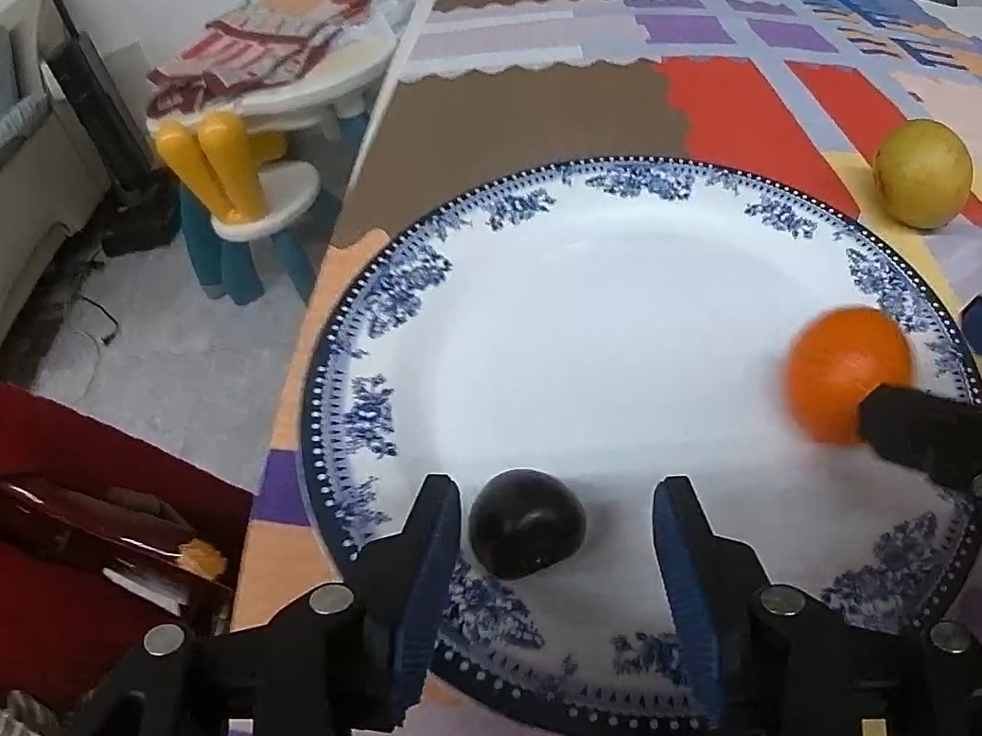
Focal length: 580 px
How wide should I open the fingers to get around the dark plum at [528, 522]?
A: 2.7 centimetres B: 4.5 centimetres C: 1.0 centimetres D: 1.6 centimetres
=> A
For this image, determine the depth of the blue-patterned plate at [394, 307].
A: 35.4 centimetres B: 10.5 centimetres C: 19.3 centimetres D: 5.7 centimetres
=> C
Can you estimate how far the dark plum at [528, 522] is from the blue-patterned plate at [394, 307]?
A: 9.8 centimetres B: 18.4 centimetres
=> A
